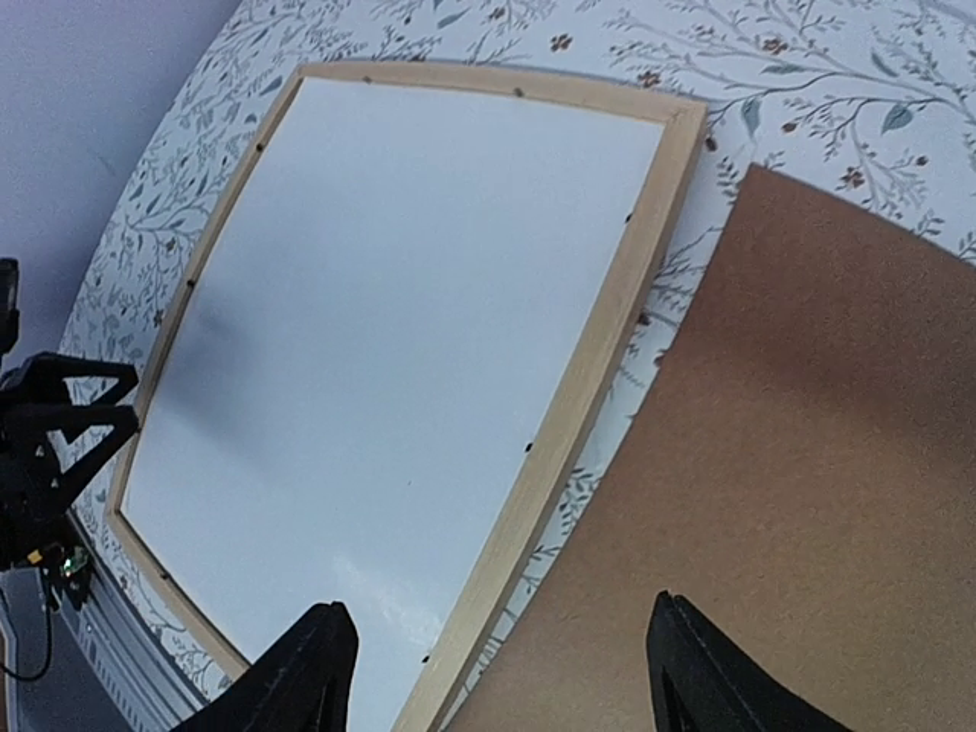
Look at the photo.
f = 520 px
Moving straight along its axis, the tool tip reaches the level of the brown backing board at pixel (787, 487) after 10 cm.
The TCP must translate sideways to align with the brown backing board at pixel (787, 487), by 14 cm to the right.
